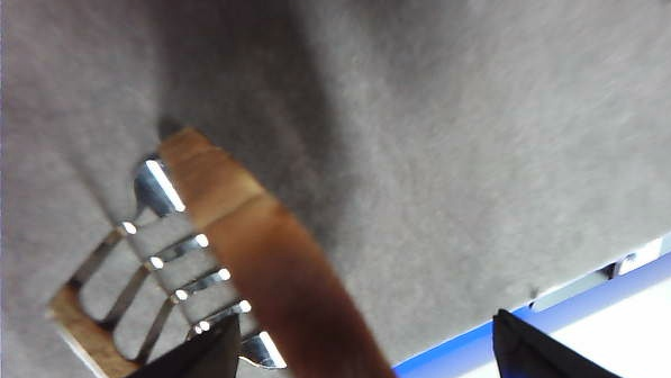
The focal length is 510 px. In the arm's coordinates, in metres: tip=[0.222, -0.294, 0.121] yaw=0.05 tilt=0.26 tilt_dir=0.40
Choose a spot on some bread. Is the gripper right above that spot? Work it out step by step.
Bread: at (304, 294)
Going straight down, the gripper lands at: (367, 328)
Error right in the picture ≈ -0.019 m
Error up in the picture ≈ 0.020 m
Picture right, in the arm's axes = (cos(yaw), sin(yaw)) = (cos(0.05), sin(0.05)) = (0.999, 0.050)
Picture up, in the arm's axes = (-sin(yaw), cos(yaw)) = (-0.050, 0.999)
Move = error right · picture right + error up · picture up = -0.019 · (0.999, 0.050) + 0.020 · (-0.050, 0.999) = (-0.020, 0.019) m
Goal = tip + move = (0.222, -0.294) + (-0.020, 0.019) = (0.202, -0.275) m
Length of the move = √((-0.020)² + 0.019²) = 0.028 m
Lined up (within 0.02 m)? 0.028 ≥ 0.02, so no
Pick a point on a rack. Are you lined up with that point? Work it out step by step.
Rack: at (135, 294)
Going straight down, the gripper lands at: (367, 328)
Error right in the picture ≈ -0.077 m
Error up in the picture ≈ -0.027 m, ignoring height (the point only appears above the landing spot because of the viewpoint)
Picture right, in the arm's axes = (cos(yaw), sin(yaw)) = (cos(0.05), sin(0.05)) = (0.999, 0.050)
Picture up, in the arm's axes = (-sin(yaw), cos(yaw)) = (-0.050, 0.999)
Move = error right · picture right + error up · picture up = -0.077 · (0.999, 0.050) + (-0.027) · (-0.050, 0.999) = (-0.076, -0.031) m
Goal = tip + move = (0.222, -0.294) + (-0.076, -0.031) = (0.146, -0.325) m
Length of the move = √((-0.076)² + (-0.031)²) = 0.082 m
Lined up (within 0.02 m)? 0.082 ≥ 0.02, so no
